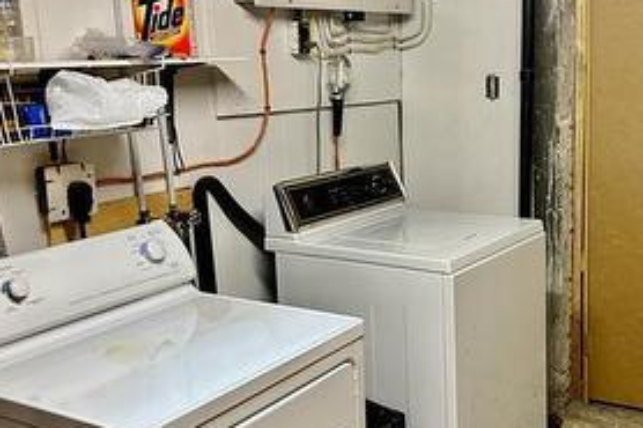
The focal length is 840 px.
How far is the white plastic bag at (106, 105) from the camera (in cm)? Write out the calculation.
Edges: (45, 101), (167, 101)
Physical size ≈ 29.2 cm
Apparent size = 167 − 45 = 122 px
Depth = focal length × physical size ÷ apparent size = 840 × 29.2 ÷ 122 = 201.0 cm
